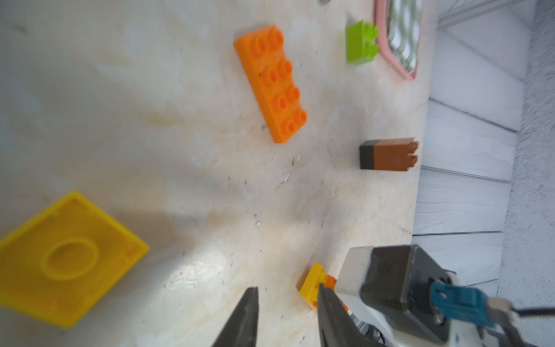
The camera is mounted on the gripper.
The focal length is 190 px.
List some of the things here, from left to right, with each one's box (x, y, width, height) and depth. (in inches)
- orange toy brick: [235, 25, 72, 118], 4.7 in
- yellow plastic block: [300, 263, 36, 44], 7.3 in
- green toy brick: [345, 20, 34, 44], 7.8 in
- brown toy brick: [359, 138, 59, 33], 9.3 in
- pink tray: [374, 0, 46, 81], 13.0 in

